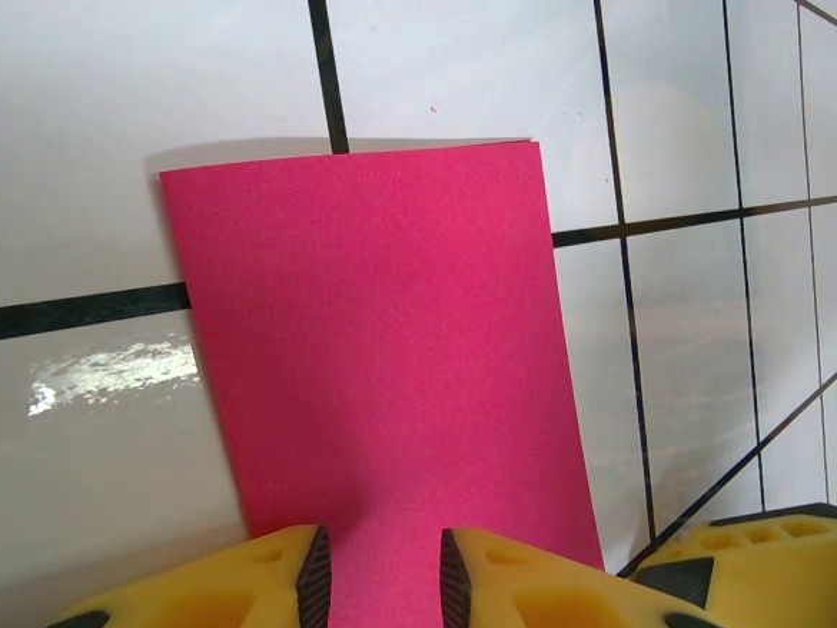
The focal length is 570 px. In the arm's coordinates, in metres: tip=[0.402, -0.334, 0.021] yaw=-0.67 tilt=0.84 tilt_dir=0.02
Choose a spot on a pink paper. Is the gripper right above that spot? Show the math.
Pink paper: pixel (374, 292)
Where the gripper would land: (345, 537)
Error right in the picture ≈ 0.006 m
Error up in the picture ≈ 0.046 m
Picture right, in the arm's axes = (cos(yaw), sin(yaw)) = (cos(-0.67), sin(-0.67)) = (0.784, -0.621)
Picture up, in the arm's axes = (-sin(yaw), cos(yaw)) = (0.621, 0.784)
Move = error right × picture right + error up × picture up = 0.006 × (0.784, -0.621) + 0.046 × (0.621, 0.784) = (0.033, 0.032) m
New position = tip + move = (0.402, -0.334) + (0.033, 0.032) = (0.435, -0.302) m
Length of the move = √(0.033² + 0.032²) = 0.046 m
Lined up (within 0.02 m)? 0.046 ≥ 0.02, so no
